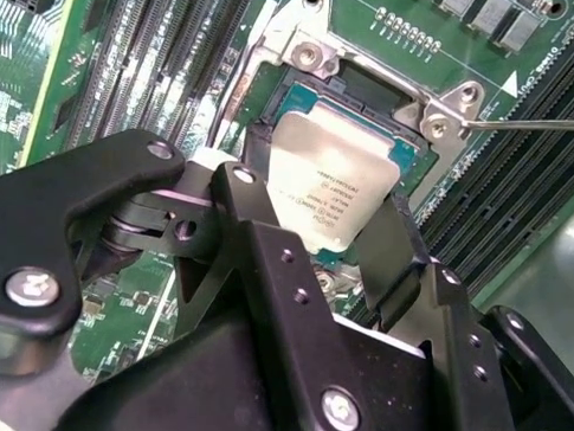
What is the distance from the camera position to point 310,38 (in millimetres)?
130

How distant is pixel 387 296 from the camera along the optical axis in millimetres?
128

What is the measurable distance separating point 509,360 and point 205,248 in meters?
0.077

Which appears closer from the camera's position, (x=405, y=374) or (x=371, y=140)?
(x=405, y=374)

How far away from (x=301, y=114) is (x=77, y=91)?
0.211 feet

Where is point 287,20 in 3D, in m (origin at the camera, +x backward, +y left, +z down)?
(-0.130, 0.000, -0.055)

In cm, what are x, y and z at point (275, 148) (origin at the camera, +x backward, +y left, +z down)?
(-14.3, 0.4, -2.0)

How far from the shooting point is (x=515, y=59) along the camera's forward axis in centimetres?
13.8

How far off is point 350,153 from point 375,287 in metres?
0.041

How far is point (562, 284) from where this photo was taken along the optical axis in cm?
16.6

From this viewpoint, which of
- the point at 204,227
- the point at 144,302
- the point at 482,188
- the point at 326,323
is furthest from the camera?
the point at 144,302

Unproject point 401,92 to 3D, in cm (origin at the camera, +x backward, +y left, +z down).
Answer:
(-14.1, -3.5, -3.7)

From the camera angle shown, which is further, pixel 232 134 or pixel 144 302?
pixel 144 302

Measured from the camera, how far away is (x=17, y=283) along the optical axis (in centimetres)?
6.2

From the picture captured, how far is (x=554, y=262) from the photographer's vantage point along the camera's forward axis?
0.171 meters

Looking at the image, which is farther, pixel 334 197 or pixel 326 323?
pixel 334 197

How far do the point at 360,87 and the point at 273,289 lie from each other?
8.3cm

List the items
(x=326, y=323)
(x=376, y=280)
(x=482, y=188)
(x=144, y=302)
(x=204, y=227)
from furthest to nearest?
1. (x=144, y=302)
2. (x=482, y=188)
3. (x=376, y=280)
4. (x=204, y=227)
5. (x=326, y=323)

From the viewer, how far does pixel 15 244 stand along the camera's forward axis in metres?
0.067

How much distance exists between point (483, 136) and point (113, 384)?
5.25 inches

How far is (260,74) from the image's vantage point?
13.7cm

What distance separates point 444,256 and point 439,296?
7.1 centimetres

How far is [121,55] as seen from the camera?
132 millimetres
